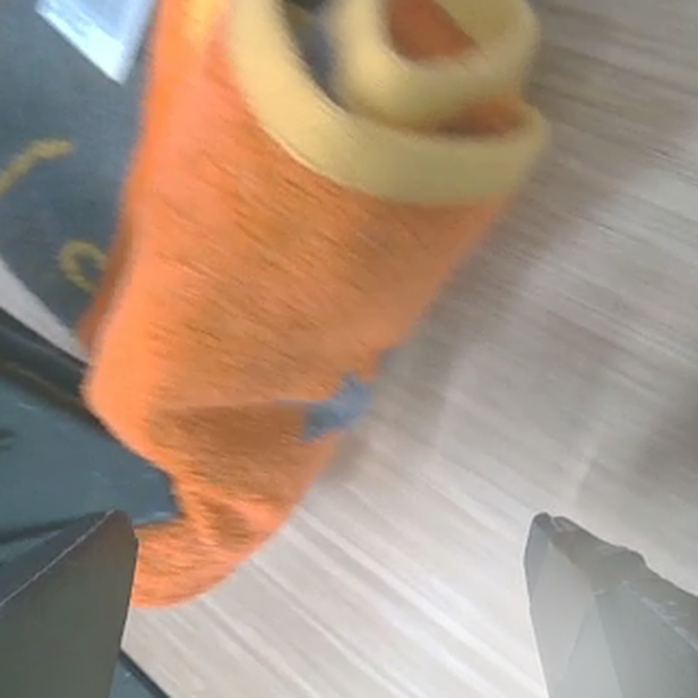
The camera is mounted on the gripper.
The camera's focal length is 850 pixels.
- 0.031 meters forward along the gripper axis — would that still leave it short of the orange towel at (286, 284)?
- no
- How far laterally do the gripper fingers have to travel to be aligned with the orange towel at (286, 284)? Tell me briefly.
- 0.006 meters to the left, approximately.
